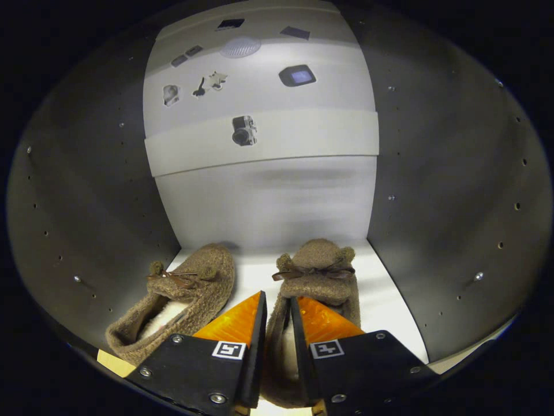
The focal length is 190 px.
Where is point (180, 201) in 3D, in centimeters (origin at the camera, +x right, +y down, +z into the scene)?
(-15.4, -1.2, 27.4)

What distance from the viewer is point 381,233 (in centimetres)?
24.5

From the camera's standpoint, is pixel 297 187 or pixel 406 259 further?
pixel 297 187

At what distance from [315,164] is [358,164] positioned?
6.2 cm

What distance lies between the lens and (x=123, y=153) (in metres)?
0.18

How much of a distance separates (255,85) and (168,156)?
0.17m

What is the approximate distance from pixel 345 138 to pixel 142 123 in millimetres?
301

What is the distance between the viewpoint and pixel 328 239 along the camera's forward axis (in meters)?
0.30

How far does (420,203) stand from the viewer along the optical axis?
15.1 centimetres

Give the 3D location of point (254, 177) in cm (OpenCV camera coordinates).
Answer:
(-3.1, -4.9, 25.4)

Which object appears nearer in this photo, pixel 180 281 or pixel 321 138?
pixel 180 281

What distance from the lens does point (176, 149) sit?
23.5cm

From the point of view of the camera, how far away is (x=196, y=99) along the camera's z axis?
203 millimetres

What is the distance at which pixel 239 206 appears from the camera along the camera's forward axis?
0.902ft

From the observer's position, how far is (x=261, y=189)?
262 mm

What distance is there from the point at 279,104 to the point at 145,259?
0.998 ft

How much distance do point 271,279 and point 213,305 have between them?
4.07 inches

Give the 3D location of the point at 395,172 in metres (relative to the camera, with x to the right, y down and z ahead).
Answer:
(0.143, -0.051, 0.194)

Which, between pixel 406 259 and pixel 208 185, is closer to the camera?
pixel 406 259

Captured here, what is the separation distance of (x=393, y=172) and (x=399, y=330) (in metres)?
0.21

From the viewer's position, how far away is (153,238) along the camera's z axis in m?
0.25
